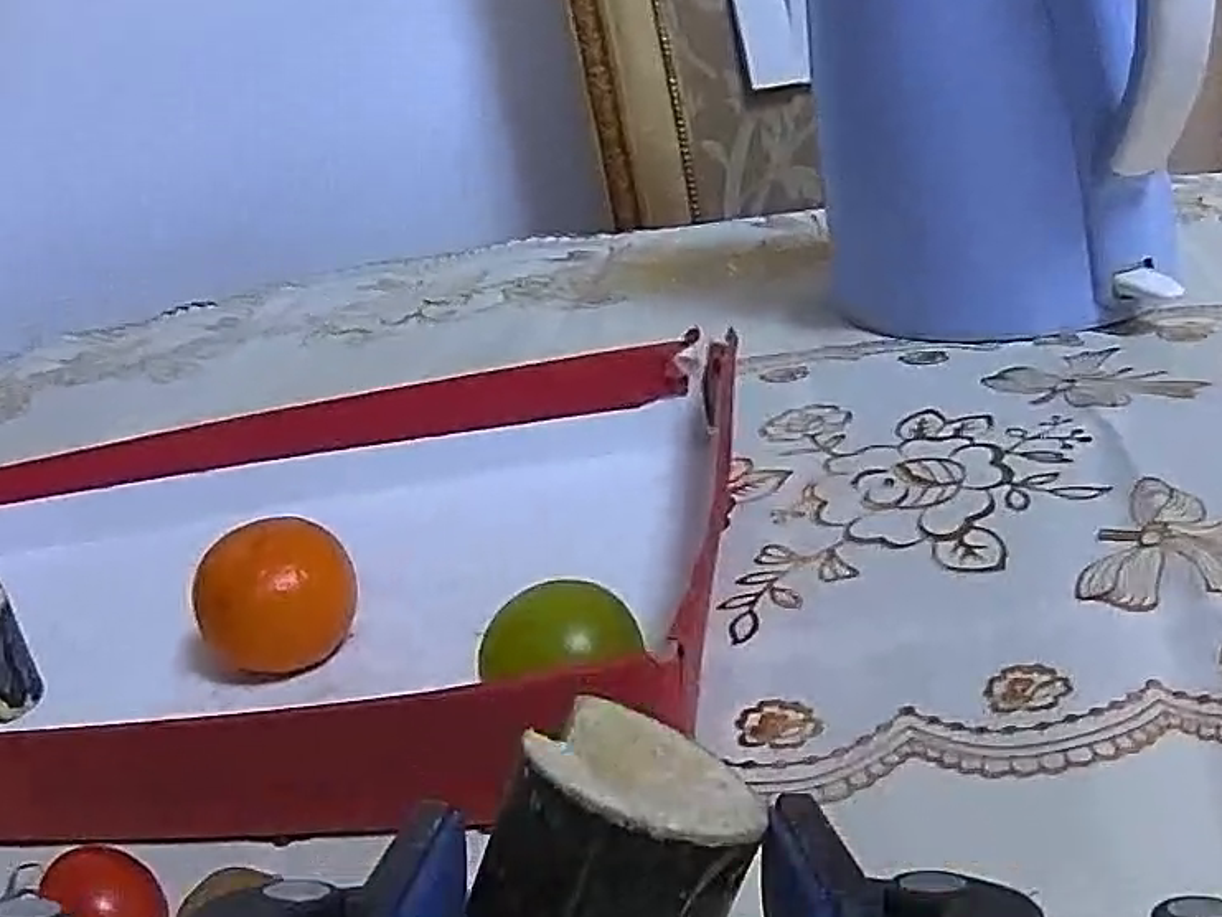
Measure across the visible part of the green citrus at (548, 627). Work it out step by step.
Real size ≈ 3.2 cm
Edge pixels: (479, 640), (632, 612)
Size in pixels = √((632 − 479)² + (640 − 612)²) = 156 px
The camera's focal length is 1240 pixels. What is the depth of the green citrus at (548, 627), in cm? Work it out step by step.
Depth = focal length × real size ÷ size in pixels = 1240 × 3.2 ÷ 156 = 25.4 cm
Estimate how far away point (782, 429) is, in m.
0.404
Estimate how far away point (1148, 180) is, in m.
0.421
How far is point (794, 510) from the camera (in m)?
0.347
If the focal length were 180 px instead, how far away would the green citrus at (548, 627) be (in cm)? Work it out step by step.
Depth = focal length × real size ÷ size in pixels = 180 × 3.2 ÷ 156 = 3.7 cm
